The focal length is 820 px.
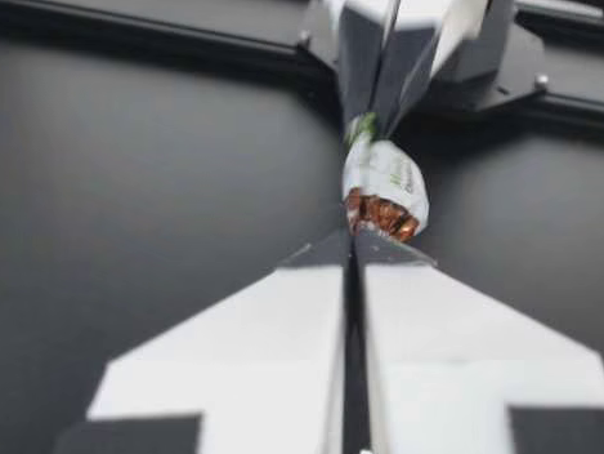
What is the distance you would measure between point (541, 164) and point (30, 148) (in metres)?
0.345

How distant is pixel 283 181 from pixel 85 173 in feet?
0.404

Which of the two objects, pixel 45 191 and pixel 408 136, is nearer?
pixel 45 191

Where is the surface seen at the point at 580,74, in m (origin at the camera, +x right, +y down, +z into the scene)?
(0.239, -0.131, 0.689)

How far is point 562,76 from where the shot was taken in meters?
0.681

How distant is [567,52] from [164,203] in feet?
1.346

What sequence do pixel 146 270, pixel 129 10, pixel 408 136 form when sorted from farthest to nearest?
pixel 129 10 → pixel 408 136 → pixel 146 270

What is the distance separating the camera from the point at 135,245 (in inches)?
18.63

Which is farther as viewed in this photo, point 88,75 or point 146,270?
point 88,75

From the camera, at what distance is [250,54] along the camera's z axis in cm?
63.8

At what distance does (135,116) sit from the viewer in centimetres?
57.4

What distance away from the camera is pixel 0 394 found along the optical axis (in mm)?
389

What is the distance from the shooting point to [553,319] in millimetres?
455

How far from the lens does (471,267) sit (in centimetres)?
48.3

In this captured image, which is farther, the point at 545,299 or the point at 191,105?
the point at 191,105

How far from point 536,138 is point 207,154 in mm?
243

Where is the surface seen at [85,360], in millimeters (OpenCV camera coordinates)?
(-105, 65, 409)

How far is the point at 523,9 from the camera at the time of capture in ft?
2.461

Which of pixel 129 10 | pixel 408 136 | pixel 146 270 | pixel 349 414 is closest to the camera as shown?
pixel 349 414

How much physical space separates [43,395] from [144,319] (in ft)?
0.208

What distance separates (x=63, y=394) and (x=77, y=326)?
42 millimetres

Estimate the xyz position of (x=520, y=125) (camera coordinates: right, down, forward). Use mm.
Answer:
(166, -77, 613)

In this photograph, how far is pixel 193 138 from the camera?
56.0cm
